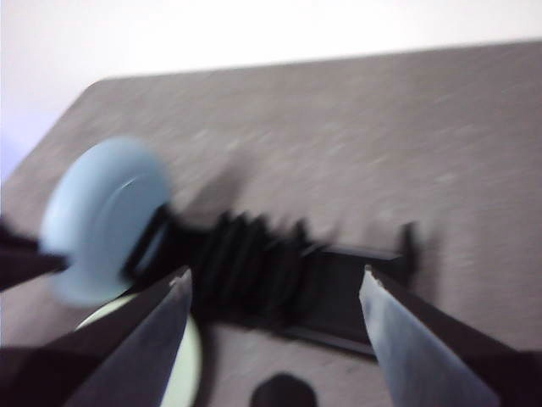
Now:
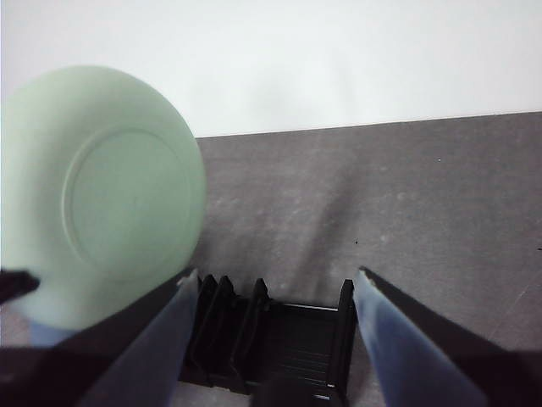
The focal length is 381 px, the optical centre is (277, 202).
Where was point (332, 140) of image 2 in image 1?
[378, 67]
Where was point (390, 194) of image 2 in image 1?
[452, 128]
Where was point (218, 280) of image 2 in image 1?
[249, 222]
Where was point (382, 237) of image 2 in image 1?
[443, 177]
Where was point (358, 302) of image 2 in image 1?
on the gripper
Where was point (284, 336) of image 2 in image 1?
[329, 284]
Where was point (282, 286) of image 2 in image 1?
[324, 228]
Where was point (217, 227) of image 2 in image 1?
[246, 165]
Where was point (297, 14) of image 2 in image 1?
out of view
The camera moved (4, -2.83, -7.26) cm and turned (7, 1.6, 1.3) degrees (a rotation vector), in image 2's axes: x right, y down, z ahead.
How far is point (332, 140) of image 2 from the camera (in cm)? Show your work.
Same point in image 1: (378, 67)
Lens distortion: small
With the camera's turn undone = (378, 67) rotated by (-7, -1.6, -1.3) degrees = (361, 116)
Shift in x = 361 - 332 = 29 px
Pixels from centre = 361 - 277 = 84 px
Depth = (focal length · move right - pixels from centre · move ahead) / shift = (381 · 4 - 84 · (-7.26)) / 29 = (1524 - (-609.84)) / 29 = 2133.84 / 29 = 73.6 cm
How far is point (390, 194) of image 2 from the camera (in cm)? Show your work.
Same point in image 1: (452, 128)
Lens distortion: small
With the camera's turn undone = (452, 128) rotated by (-7, -1.6, -1.3) degrees = (435, 172)
Shift in x = 435 - 390 = 45 px
Pixels from centre = 435 - 277 = 158 px
Depth = (focal length · move right - pixels from centre · move ahead) / shift = (381 · 4 - 158 · (-7.26)) / 45 = (1524 - (-1147.08)) / 45 = 2671.08 / 45 = 59.4 cm
